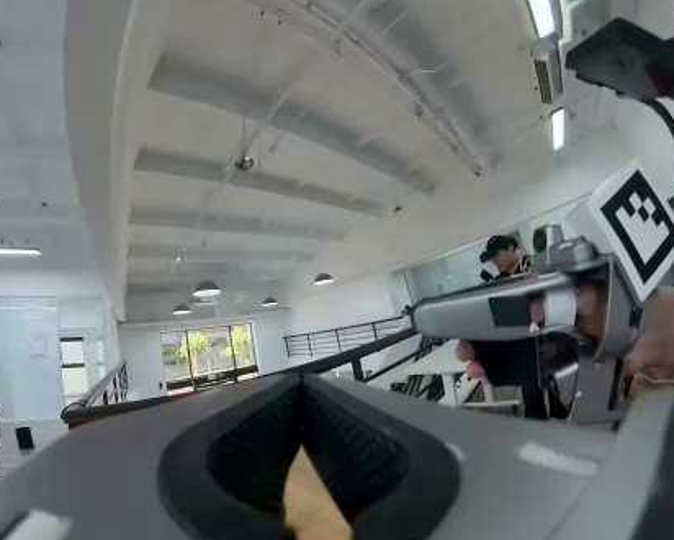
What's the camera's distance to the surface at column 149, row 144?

232.6 centimeters.

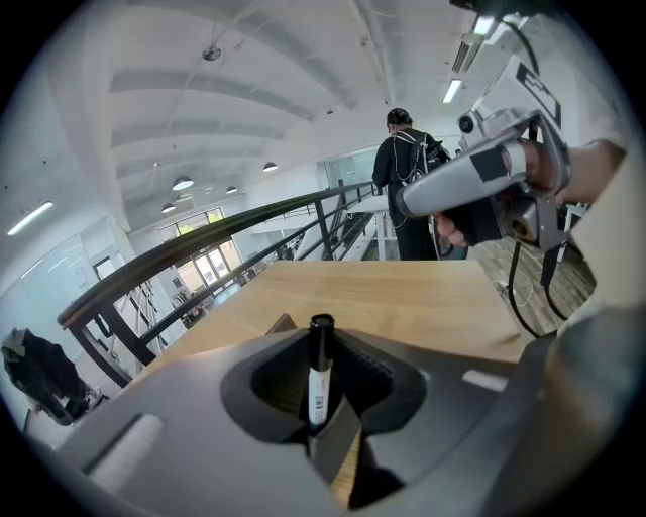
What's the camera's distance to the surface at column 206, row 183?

465.2 centimeters.

